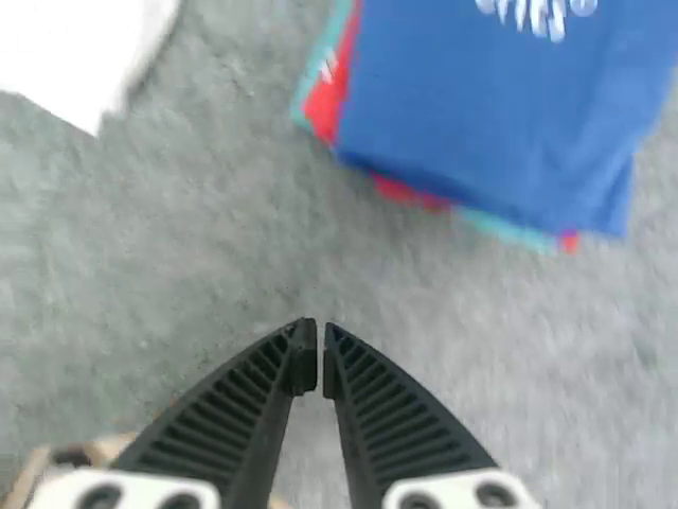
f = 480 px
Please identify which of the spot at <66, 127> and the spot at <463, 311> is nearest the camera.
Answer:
The spot at <66, 127>.
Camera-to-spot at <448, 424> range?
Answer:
Approximately 3.7 inches.
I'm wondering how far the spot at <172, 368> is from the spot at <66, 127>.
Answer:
Approximately 4.6 inches.
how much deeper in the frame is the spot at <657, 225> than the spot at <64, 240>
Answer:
Approximately 2.8 inches.
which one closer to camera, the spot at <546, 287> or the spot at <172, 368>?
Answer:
The spot at <172, 368>.
